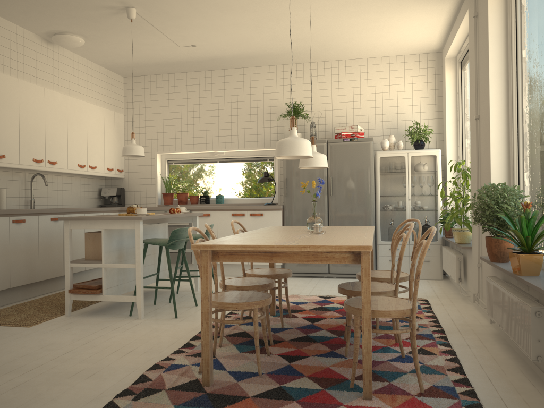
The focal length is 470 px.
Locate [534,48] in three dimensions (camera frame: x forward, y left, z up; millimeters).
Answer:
(3118, -1735, 1005)

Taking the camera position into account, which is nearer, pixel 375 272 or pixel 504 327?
pixel 504 327

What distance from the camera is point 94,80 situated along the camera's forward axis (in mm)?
6392

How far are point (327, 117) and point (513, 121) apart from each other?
3.17 meters

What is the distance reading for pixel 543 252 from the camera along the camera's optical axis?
9.83 ft

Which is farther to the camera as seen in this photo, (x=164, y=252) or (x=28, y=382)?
(x=164, y=252)

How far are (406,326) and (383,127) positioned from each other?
11.1 ft

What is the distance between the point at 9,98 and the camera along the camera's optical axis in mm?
4897

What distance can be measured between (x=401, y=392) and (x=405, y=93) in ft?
15.4

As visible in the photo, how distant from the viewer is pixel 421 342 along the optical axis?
3.16 m

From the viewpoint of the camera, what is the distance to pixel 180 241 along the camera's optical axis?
13.8 feet

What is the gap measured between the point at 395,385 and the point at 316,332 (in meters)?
1.06

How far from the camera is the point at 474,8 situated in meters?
3.98

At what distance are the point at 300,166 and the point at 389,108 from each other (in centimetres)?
322

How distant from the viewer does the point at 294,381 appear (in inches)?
99.3

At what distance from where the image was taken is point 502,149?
360cm

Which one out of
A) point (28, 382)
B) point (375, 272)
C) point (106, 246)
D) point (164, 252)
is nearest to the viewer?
point (28, 382)

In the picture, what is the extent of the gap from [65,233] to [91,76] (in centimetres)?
303

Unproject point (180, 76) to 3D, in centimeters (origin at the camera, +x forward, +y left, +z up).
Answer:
(693, 134, 183)

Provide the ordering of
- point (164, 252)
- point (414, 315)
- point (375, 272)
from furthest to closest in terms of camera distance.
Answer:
point (164, 252), point (375, 272), point (414, 315)

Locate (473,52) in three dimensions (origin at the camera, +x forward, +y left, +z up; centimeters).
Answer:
(418, -179, 131)

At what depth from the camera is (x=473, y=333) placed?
3393 mm

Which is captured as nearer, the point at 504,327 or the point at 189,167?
the point at 504,327
